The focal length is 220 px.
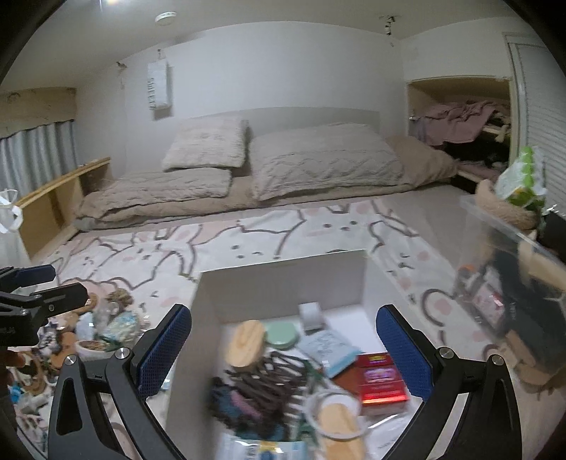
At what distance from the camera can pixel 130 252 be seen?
1.924ft

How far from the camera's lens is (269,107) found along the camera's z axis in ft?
3.324

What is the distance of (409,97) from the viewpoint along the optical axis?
1000mm

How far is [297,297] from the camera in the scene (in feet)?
1.132

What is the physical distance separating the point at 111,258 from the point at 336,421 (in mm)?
758

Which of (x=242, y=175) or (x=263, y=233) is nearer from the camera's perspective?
(x=263, y=233)

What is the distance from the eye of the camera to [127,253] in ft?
1.915

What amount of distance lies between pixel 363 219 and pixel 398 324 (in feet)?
1.989

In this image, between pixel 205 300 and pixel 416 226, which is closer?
pixel 205 300

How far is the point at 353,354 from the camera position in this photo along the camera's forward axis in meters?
0.257

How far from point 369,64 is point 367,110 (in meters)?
0.317

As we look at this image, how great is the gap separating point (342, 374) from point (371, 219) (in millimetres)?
499

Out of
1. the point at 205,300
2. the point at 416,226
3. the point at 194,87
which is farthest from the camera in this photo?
the point at 194,87

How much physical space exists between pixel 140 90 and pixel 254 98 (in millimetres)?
697

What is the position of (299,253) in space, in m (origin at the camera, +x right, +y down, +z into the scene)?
(0.034, 0.025, 0.527)

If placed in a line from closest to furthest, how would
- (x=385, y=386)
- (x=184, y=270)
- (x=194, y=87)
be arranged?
(x=385, y=386) → (x=184, y=270) → (x=194, y=87)

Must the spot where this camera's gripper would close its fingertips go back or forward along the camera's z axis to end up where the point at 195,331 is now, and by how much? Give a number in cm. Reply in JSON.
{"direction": "forward", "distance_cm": 11.1}

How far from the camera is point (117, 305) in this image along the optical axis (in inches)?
14.00

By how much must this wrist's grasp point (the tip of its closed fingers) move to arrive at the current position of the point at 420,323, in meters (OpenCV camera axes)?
(0.143, 0.049, 0.060)

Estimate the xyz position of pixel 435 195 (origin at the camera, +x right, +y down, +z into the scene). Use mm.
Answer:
(652, -206, 768)

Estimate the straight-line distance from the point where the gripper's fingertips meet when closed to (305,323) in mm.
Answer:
205

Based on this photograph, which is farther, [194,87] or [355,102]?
[355,102]

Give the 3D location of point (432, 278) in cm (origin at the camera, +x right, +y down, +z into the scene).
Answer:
(32.0, 7.6, 39.1)

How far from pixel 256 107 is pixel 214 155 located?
15.93 inches

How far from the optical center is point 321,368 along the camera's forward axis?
254mm

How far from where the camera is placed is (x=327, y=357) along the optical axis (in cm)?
25.8

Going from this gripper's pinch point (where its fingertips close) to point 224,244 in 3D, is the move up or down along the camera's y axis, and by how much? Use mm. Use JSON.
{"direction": "up", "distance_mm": 34}
